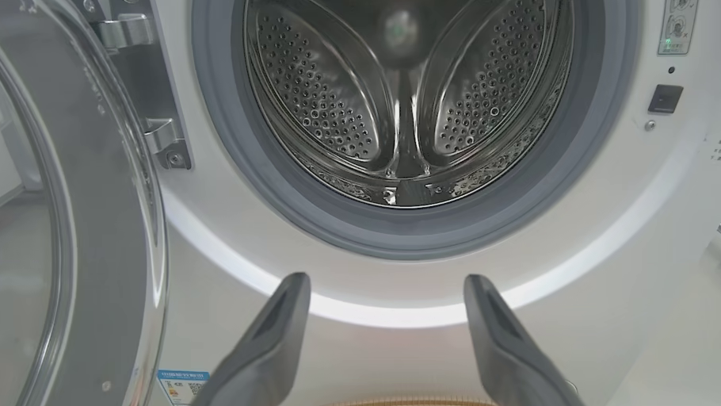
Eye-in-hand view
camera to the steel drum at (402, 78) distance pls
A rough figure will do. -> Close to 62 cm.
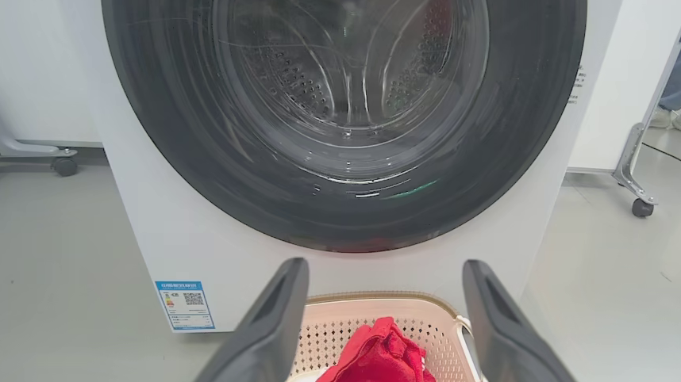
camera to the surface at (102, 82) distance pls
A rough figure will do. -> Close to 45 cm.
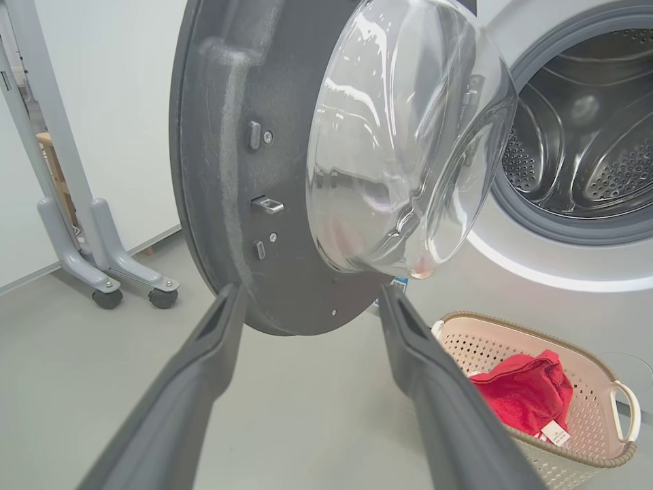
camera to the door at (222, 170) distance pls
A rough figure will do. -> Close to 20 cm.
